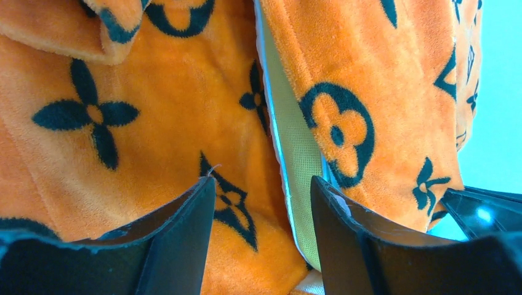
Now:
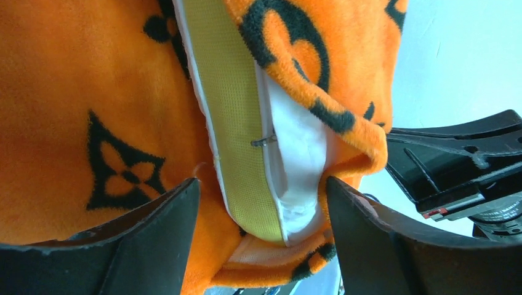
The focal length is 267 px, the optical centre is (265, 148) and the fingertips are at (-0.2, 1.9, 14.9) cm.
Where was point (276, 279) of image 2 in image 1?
out of view
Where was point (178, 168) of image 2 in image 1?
[257, 202]
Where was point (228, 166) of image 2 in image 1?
[297, 203]
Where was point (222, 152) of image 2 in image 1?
[292, 190]
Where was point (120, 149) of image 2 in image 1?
[219, 180]
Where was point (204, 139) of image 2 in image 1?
[277, 183]
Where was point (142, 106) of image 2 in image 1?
[232, 152]
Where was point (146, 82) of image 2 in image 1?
[236, 135]
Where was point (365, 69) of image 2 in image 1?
[410, 130]
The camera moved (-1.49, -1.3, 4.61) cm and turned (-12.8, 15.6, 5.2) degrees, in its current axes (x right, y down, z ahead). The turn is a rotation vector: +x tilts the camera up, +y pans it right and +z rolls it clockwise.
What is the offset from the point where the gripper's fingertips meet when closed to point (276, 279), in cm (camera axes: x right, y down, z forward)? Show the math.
Same point in image 1: out of view, so can't triangulate
Estimated depth ≈ 16.1 cm
Right of the camera = (x − centre x) × depth / focal length = (276 − 265) × 16.1 / 267 = 0.7 cm
Down from the camera = (y − centre y) × depth / focal length = (279 − 148) × 16.1 / 267 = 7.9 cm
From the fingertips = (right, down, depth) − fingertips = (0.7, 7.9, 16.1) − (-0.2, 1.9, 14.9) = (0.9, 6.0, 1.2) cm
Would the fingertips close on that exact spot? no
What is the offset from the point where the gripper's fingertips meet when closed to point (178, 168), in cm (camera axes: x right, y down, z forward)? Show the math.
Same point in image 1: (257, 202)
Lens distortion: small
With the camera's turn undone = (257, 202) rotated by (12.8, -15.6, -5.2) degrees = (185, 146)
Shift in y = 146 − 168 = -22 px
Pixels from centre = 146 − 148 = -2 px
Depth = (focal length × move down − pixels from centre × move ahead) / shift = (267 × (-1.3) − (-2) × 4.61) / (-22) = (-347.1 − (-9.22)) / (-22) = -337.88 / (-22) = 15.4 cm
Right of the camera = (x − centre x) × depth / focal length = (178 − 265) × 15.4 / 267 = -5.0 cm
Down from the camera = (y − centre y) × depth / focal length = (168 − 148) × 15.4 / 267 = 1.2 cm
From the fingertips = (right, down, depth) − fingertips = (-5.0, 1.2, 15.4) − (-0.2, 1.9, 14.9) = (-4.8, -0.7, 0.5) cm
Would the fingertips close on that exact spot? maybe
